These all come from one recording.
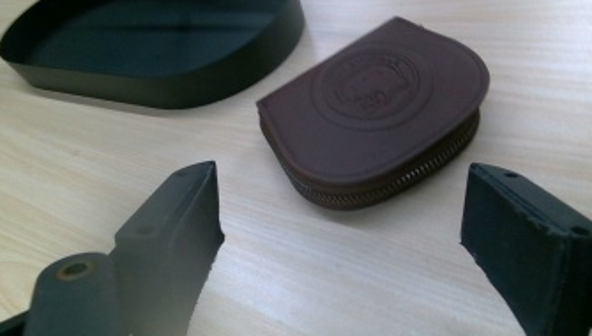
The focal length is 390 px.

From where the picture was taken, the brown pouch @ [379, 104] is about 18.2 centimetres away.
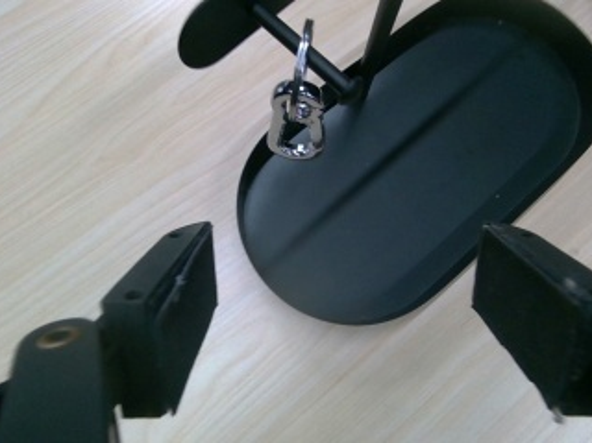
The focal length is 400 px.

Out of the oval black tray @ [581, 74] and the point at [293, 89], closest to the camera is the point at [293, 89].
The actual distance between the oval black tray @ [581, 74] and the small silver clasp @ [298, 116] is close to 28.1 centimetres.
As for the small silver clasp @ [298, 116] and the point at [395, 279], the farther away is the point at [395, 279].
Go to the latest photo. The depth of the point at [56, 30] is 32.4 centimetres.
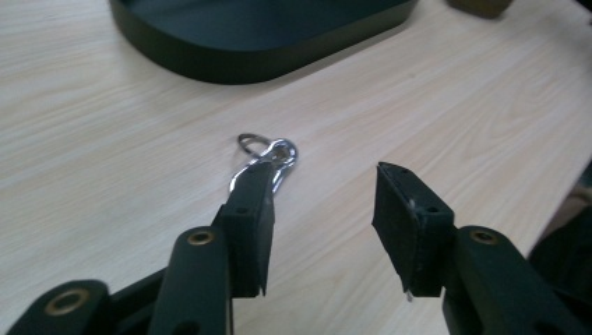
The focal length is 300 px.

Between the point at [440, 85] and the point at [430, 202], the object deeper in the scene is the point at [440, 85].
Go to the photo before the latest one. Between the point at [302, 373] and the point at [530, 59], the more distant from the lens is the point at [530, 59].
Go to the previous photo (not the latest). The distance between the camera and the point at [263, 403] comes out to 25.7 centimetres.
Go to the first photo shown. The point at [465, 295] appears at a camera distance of 14.7 centimetres.
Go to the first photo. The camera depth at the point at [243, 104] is 25.1 centimetres.
